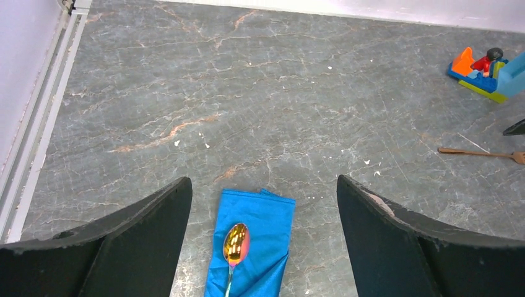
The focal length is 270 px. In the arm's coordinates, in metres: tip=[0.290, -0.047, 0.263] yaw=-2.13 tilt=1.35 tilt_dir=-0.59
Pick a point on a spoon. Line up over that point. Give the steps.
Spoon: pixel (238, 236)
Going straight down, the gripper lands at: (242, 240)
Offset right in the picture ≈ -0.006 m
Offset up in the picture ≈ 0.004 m
Picture right, in the arm's axes = (cos(yaw), sin(yaw)) = (cos(-2.13), sin(-2.13)) = (-0.531, -0.848)
Picture up, in the arm's axes = (-sin(yaw), cos(yaw)) = (0.848, -0.531)
Move = offset right × picture right + offset up × picture up = -0.006 × (-0.531, -0.848) + 0.004 × (0.848, -0.531) = (0.007, 0.003) m
Target = tip + move = (0.290, -0.047) + (0.007, 0.003) = (0.297, -0.044) m
Distance to move = √(0.007² + 0.003²) = 0.008 m
Lined up before the move (within 0.02 m)? 0.008 < 0.02, so yes
